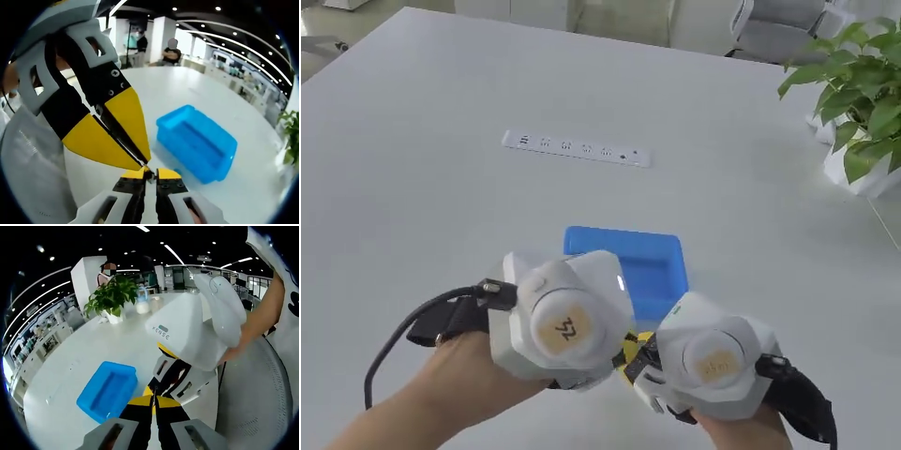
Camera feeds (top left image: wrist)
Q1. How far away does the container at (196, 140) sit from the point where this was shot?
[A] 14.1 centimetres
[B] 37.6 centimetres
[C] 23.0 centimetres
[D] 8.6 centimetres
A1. C

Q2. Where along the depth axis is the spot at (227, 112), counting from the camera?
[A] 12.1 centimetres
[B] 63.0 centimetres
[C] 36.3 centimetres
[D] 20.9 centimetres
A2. C

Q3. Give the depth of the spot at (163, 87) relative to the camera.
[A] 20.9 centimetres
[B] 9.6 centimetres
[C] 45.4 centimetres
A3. C

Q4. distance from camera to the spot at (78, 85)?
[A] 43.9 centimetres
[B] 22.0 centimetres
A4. A

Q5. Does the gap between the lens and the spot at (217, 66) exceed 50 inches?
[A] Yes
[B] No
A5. A

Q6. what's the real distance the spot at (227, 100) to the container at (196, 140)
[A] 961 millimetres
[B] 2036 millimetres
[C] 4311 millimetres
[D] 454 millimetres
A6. D

